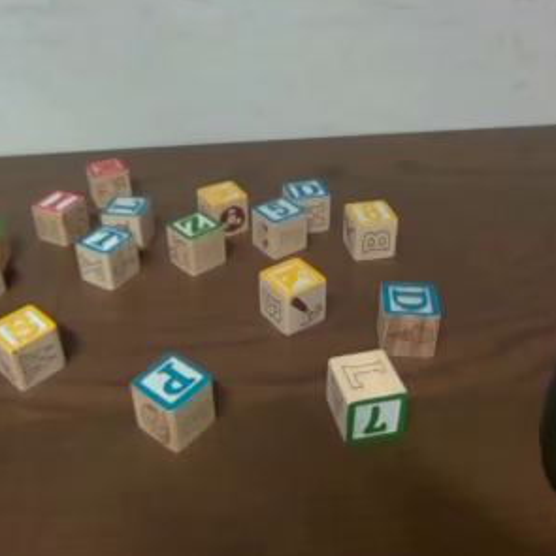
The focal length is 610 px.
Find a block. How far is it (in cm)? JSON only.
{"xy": [172, 387], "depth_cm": 29.5}
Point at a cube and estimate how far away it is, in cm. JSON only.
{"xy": [364, 389], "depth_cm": 29.0}
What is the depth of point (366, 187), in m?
0.532
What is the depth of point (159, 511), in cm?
27.4
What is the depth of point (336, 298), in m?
0.400
